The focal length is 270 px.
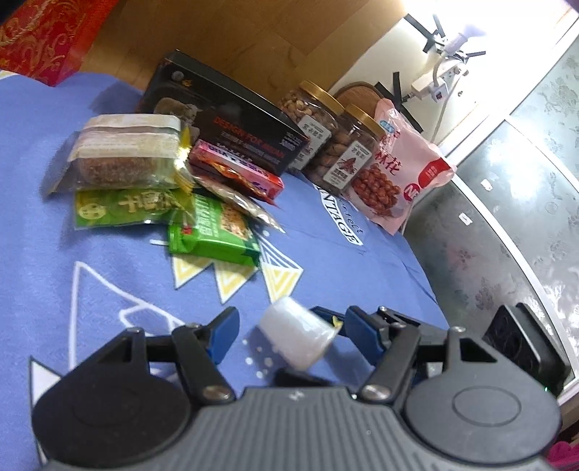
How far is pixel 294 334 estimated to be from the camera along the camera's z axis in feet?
0.48

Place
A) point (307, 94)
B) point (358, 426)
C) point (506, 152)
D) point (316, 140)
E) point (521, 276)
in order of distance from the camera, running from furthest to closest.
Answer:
point (506, 152) > point (521, 276) > point (316, 140) > point (307, 94) > point (358, 426)

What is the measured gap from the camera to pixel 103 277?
0.12 metres

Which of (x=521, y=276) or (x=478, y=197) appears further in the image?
(x=478, y=197)

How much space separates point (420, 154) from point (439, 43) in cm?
28.5

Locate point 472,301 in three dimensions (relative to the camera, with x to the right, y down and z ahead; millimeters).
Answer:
(462, 139, 592)

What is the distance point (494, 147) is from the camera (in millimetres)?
588

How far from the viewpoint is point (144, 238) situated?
160 millimetres

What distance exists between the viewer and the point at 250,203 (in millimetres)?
223

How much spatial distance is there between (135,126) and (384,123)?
19.49 inches

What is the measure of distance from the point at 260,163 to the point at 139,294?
23.5 cm

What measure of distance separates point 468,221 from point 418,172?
248 mm

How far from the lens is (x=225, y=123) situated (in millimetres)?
268

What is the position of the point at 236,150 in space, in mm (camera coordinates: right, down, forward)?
(-71, -115, 299)

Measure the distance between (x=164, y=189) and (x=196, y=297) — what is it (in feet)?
0.27

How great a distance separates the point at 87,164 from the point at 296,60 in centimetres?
41.0

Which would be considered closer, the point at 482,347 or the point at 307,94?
the point at 482,347

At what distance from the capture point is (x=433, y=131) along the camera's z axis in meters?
0.65

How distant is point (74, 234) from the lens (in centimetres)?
12.0

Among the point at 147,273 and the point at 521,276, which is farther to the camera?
the point at 521,276

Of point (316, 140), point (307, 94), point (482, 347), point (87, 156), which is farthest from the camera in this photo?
point (316, 140)

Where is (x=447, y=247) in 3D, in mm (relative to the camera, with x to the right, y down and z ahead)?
(423, -3, 671)

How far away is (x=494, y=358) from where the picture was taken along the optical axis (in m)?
0.06
